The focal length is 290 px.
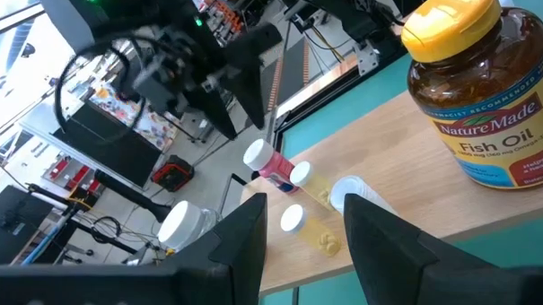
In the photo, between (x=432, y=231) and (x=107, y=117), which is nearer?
(x=432, y=231)

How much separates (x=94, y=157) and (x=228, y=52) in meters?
4.966

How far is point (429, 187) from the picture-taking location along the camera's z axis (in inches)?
9.72

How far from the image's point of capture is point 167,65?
0.287 m

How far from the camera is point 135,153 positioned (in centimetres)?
488.6

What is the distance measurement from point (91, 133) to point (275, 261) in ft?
16.583

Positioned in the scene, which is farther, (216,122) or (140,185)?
(140,185)

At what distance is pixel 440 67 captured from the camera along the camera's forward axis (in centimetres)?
15.8

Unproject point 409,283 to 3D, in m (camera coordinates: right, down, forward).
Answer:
(0.030, 0.029, 0.062)

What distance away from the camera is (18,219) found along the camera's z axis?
2587 mm

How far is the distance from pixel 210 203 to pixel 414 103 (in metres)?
2.905

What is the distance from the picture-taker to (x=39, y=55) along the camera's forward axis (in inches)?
163.57

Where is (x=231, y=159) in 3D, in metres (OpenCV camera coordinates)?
(-0.459, 0.077, 3.344)

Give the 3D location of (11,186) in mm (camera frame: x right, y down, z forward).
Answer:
(-2324, 301, 2638)

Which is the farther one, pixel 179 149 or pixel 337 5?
pixel 179 149

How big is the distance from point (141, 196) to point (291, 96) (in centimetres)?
225.4

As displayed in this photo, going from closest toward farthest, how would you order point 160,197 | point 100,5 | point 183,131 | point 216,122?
point 100,5
point 216,122
point 160,197
point 183,131

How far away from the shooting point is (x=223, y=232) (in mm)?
73

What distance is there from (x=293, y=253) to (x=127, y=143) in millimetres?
5116

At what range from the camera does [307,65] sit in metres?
3.246

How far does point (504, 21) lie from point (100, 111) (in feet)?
17.695

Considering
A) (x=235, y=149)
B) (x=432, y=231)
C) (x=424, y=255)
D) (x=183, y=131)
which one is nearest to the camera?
(x=424, y=255)

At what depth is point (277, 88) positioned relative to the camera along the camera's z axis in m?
3.521
